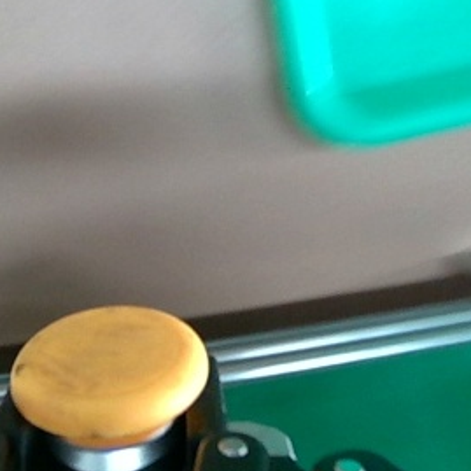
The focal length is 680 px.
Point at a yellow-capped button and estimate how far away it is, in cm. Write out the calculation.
Location: (104, 379)
Edges: (11, 377), (207, 377)
Size in the image = 207 - 11 = 196 px
True size: about 3.8 cm
Depth = focal length * true size / size in the image = 680 * 3.8 / 196 = 13.2 cm
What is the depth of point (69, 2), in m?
0.271
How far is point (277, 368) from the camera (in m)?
0.233
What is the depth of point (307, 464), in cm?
23.7
